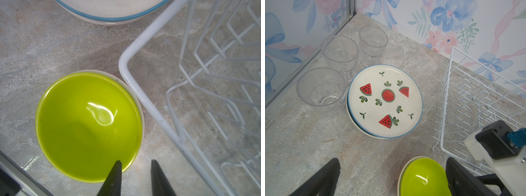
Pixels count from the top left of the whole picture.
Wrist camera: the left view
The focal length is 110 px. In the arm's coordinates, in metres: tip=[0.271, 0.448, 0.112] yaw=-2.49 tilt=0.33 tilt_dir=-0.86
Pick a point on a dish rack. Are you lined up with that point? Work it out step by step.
Dish rack: at (136, 43)
Where the gripper would land: (135, 148)
Gap right in the image ≈ 0.002 m
Gap up in the image ≈ 0.084 m
Image right, in the arm's axes = (cos(yaw), sin(yaw)) = (cos(-2.49), sin(-2.49)) = (-0.795, -0.606)
Image up, in the arm's axes = (-sin(yaw), cos(yaw)) = (0.606, -0.795)
Move = gap right × image right + gap up × image up = 0.002 × (-0.795, -0.606) + 0.084 × (0.606, -0.795) = (0.049, -0.068) m
Goal = tip + move = (0.271, 0.448) + (0.049, -0.068) = (0.320, 0.380) m
Length of the move = √(0.049² + (-0.068)²) = 0.084 m
Lined up (within 0.02 m)? 0.084 ≥ 0.02, so no
